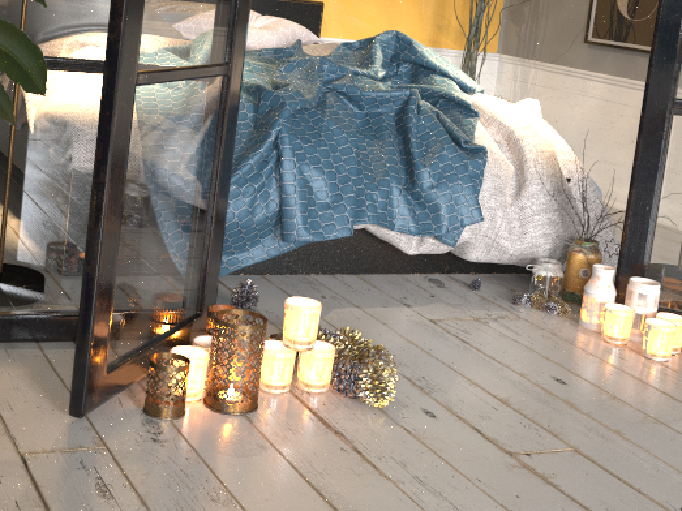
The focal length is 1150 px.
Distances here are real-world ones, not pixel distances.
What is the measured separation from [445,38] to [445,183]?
8.95 feet

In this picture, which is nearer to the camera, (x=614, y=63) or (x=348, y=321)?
(x=348, y=321)

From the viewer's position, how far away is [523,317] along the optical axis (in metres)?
3.39

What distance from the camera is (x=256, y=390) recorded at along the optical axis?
245 centimetres

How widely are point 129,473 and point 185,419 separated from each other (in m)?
0.28

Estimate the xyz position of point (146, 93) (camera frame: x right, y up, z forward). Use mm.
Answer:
(-381, 317, 2231)

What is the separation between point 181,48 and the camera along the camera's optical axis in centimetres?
235

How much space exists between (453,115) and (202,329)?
4.47 ft

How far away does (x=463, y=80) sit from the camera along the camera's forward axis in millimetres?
3927

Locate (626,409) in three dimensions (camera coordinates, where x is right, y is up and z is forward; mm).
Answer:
(648, -345, 2743)

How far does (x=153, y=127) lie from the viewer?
2.29 m

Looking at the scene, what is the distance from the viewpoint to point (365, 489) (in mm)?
2142

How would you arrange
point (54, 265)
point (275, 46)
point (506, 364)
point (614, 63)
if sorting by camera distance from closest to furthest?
point (54, 265) < point (506, 364) < point (275, 46) < point (614, 63)

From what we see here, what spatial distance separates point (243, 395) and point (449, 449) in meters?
0.42

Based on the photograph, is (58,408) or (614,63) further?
(614,63)

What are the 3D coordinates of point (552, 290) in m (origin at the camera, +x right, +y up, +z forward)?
(0.63, -0.10, 3.53)

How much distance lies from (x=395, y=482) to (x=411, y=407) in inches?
15.4

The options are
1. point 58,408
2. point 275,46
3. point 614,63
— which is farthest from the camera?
point 614,63

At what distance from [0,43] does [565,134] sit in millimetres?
4188

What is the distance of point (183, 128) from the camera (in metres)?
2.44

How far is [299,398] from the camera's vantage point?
2.53 m

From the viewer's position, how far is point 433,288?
3.57m

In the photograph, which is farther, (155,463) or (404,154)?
(404,154)
